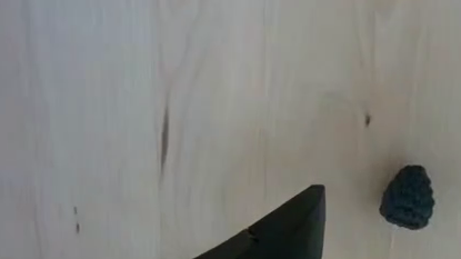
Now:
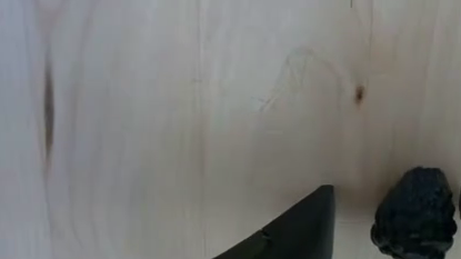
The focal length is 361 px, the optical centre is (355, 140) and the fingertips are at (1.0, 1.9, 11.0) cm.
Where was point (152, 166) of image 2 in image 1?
[231, 172]
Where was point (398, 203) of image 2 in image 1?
[396, 190]
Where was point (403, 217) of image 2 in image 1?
[400, 198]
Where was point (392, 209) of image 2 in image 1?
[392, 194]
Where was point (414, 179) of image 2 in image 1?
[406, 173]
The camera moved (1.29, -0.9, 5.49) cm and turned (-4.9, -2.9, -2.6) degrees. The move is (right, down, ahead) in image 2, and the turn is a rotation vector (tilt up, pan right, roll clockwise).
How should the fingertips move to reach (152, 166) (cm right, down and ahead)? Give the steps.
Same point in image 1: (231, 172)
Lens distortion: small
With the camera's turn undone = (231, 172) rotated by (4.9, 2.9, 2.6) degrees = (251, 136)
Disparity in x = 251 − 152 = 99 px
Pixels from centre = 251 − 355 = -104 px
Depth = (focal length × move right − pixels from centre × move ahead) ÷ disparity = (361 × 1.29 − (-104) × 5.49) ÷ 99 = (465.69 − (-570.96)) ÷ 99 = 1036.65 ÷ 99 = 10.5 cm
Right of the camera = (x − centre x) × depth ÷ focal length = (152 − 355) × 10.5 ÷ 361 = -5.9 cm
Down from the camera = (y − centre y) × depth ÷ focal length = (166 − 140) × 10.5 ÷ 361 = 0.8 cm
Offset = (right, down, depth) − fingertips = (-5.9, 0.8, 10.5) − (1.0, 1.9, 11.0) = (-6.9, -1.1, -0.5) cm
Between the fingers? no
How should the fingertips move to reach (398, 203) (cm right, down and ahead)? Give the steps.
Same point in image 1: (396, 190)
Lens distortion: small
With the camera's turn undone = (396, 190) rotated by (4.9, 2.9, 2.6) degrees = (413, 161)
Disparity in y = 161 − 203 = -42 px
Pixels from centre = 161 − 140 = 21 px
Depth = (focal length × move down − pixels from centre × move ahead) ÷ disparity = (361 × (-0.9) − 21 × 5.49) ÷ (-42) = (-324.9 − 115.29) ÷ (-42) = -440.19 ÷ (-42) = 10.5 cm
Right of the camera = (x − centre x) × depth ÷ focal length = (398 − 355) × 10.5 ÷ 361 = 1.3 cm
Down from the camera = (y − centre y) × depth ÷ focal length = (203 − 140) × 10.5 ÷ 361 = 1.8 cm
Offset = (right, down, depth) − fingertips = (1.3, 1.8, 10.5) − (1.0, 1.9, 11.0) = (0.3, -0.1, -0.5) cm
Between the fingers? yes
